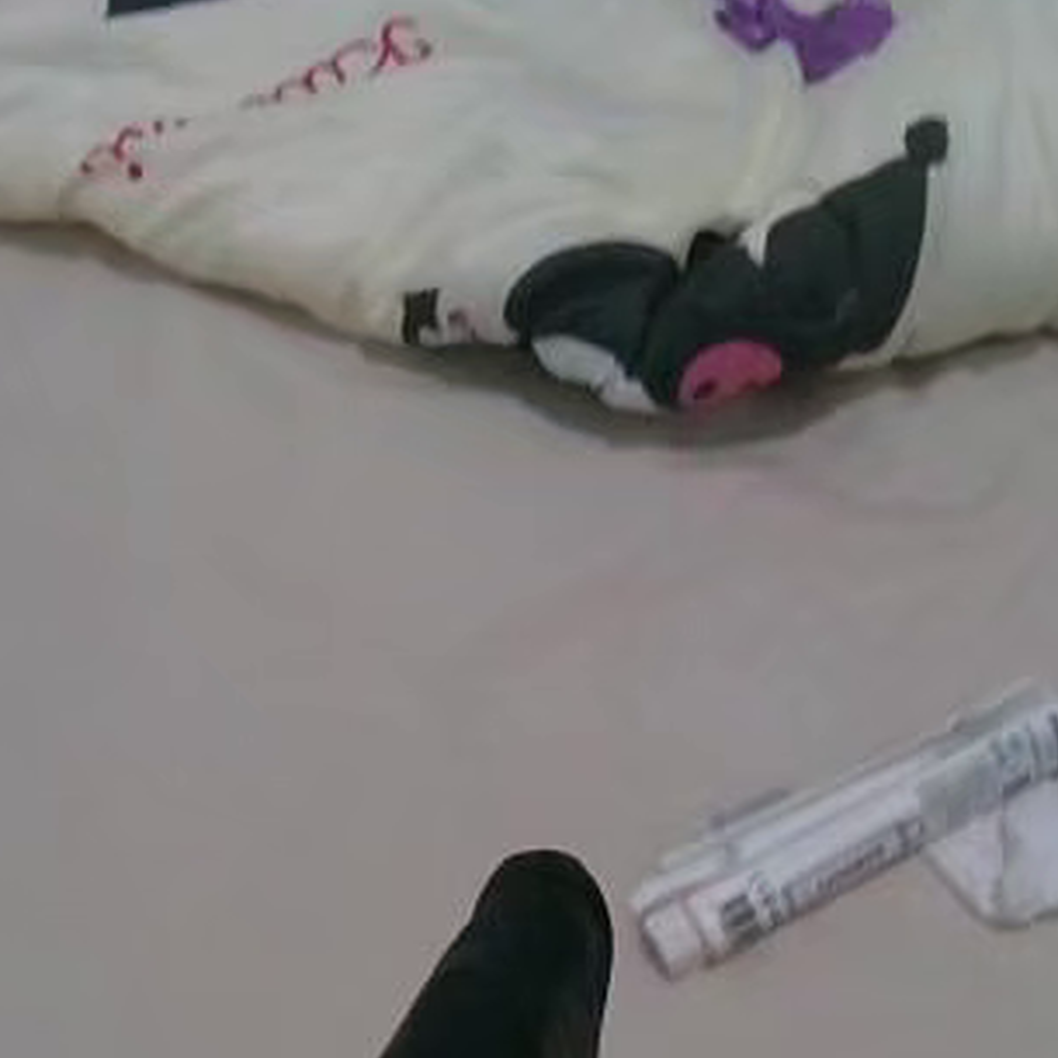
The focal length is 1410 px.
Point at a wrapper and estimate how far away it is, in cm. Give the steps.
Pixel: (865, 830)
Endpoints: (839, 779), (887, 868)
Span in the image = √((887 − 839)² + (868 − 779)²) = 101 px
Real span ≈ 2.9 cm
Depth = focal length × real span ÷ span in the image = 1410 × 2.9 ÷ 101 = 40.5 cm
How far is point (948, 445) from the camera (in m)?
0.499
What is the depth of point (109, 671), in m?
0.450
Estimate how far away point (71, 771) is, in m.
0.427
